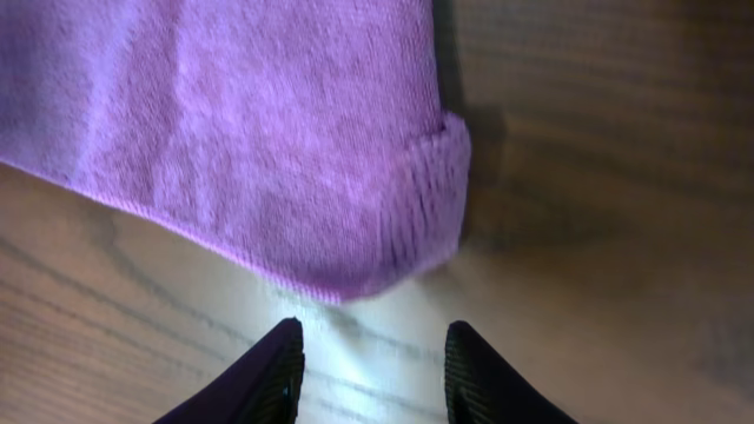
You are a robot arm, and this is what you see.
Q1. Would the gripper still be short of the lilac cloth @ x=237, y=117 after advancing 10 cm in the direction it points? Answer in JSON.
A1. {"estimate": false}

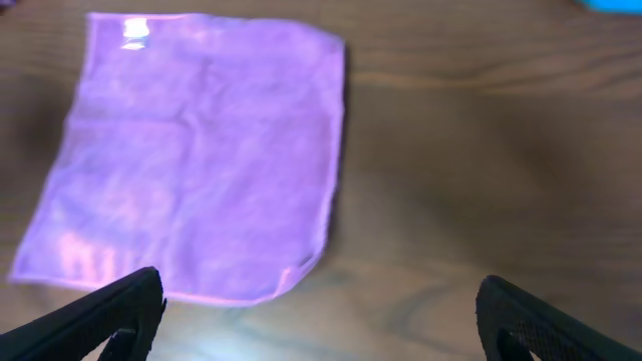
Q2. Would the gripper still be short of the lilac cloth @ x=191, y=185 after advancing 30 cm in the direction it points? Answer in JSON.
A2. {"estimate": false}

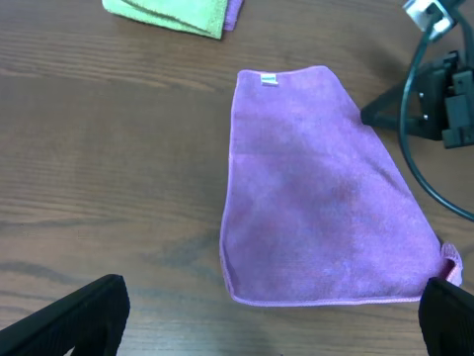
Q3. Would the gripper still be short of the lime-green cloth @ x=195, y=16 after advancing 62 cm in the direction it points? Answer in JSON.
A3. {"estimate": false}

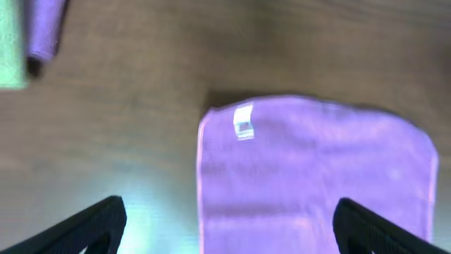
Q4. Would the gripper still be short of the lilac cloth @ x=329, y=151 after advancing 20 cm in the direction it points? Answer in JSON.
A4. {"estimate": false}

